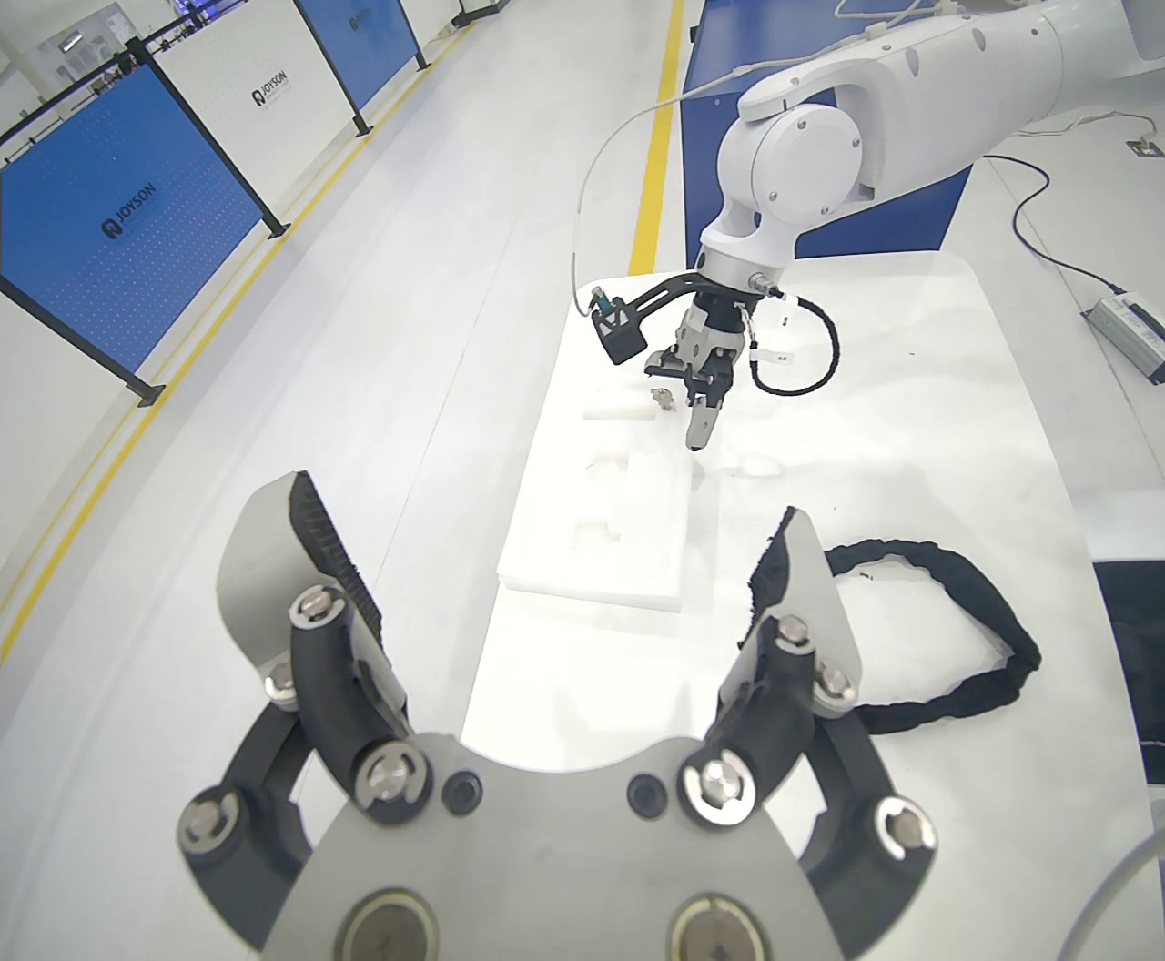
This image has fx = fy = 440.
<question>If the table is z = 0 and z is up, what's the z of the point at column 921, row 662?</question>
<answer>0.000 m</answer>
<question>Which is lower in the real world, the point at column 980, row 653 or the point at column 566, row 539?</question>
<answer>The point at column 980, row 653</answer>
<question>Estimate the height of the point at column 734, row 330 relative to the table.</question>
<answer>0.176 m</answer>
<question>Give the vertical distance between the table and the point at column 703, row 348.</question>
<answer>0.165 m</answer>
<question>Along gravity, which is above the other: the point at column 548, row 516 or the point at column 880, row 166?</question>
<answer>The point at column 880, row 166</answer>
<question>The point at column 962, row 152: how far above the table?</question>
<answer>0.280 m</answer>
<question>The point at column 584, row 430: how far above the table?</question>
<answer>0.026 m</answer>
